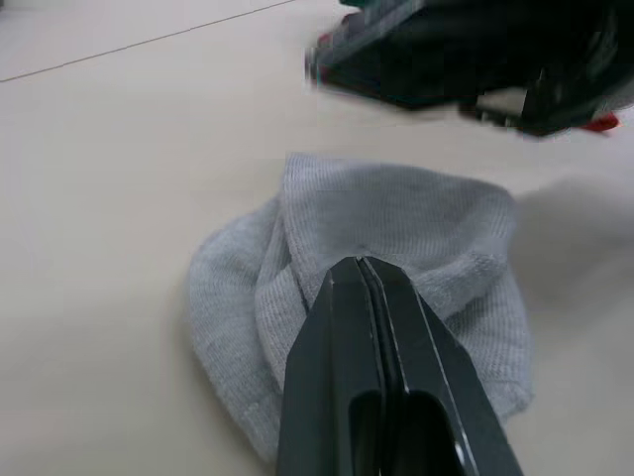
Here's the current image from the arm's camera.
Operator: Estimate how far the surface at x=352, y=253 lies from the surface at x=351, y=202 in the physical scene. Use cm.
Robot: 1.9 centimeters
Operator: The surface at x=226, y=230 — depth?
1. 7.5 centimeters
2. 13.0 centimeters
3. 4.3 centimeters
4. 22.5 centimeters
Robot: 2
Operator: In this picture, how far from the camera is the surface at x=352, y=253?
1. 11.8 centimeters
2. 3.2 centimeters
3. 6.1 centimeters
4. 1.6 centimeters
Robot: 1
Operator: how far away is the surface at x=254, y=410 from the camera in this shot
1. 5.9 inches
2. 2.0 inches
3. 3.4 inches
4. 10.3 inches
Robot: 3
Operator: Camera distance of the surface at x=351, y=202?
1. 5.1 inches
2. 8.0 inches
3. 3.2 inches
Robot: 1
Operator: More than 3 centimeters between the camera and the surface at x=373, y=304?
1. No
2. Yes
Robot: 2
